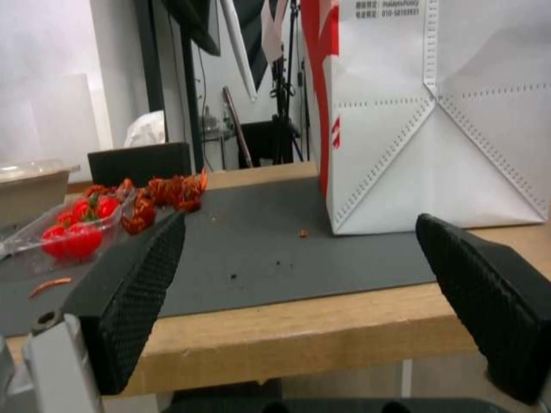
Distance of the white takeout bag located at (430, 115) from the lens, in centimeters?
About 25.9cm.
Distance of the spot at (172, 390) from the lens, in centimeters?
About 17.1cm.
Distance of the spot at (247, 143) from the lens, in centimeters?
About 290.1cm.
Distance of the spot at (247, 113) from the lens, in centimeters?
About 287.9cm.
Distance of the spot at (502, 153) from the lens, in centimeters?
About 25.4cm.
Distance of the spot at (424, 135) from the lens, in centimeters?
About 26.1cm.
